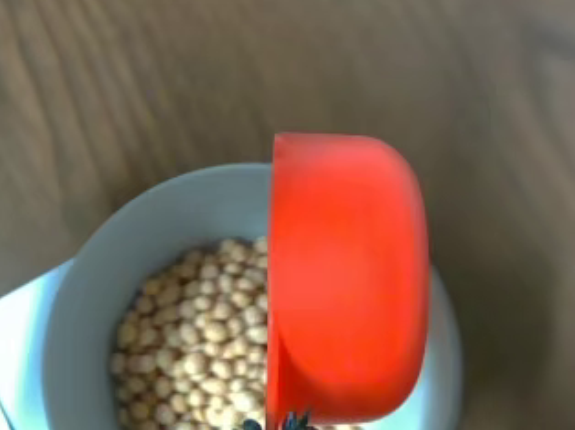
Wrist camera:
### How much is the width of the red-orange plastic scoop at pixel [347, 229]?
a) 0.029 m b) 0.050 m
a) 0.029 m

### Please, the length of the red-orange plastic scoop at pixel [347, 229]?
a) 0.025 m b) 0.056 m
b) 0.056 m

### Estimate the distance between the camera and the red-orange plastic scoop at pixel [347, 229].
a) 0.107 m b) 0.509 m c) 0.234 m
a) 0.107 m

